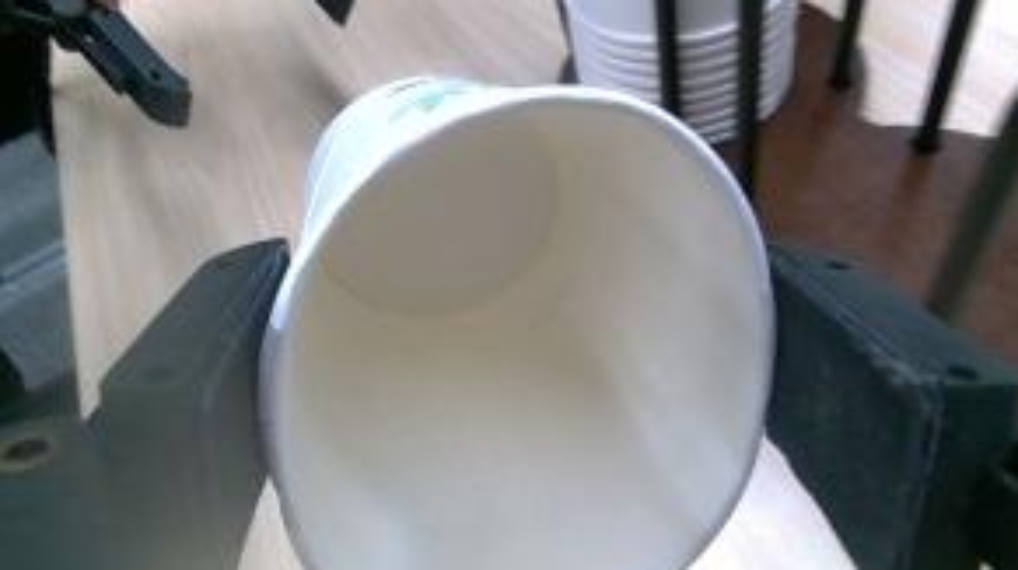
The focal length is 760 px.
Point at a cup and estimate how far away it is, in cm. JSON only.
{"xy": [515, 344], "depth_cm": 14.9}
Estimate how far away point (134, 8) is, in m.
0.453
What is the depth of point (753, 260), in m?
0.090
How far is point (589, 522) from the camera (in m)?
0.100
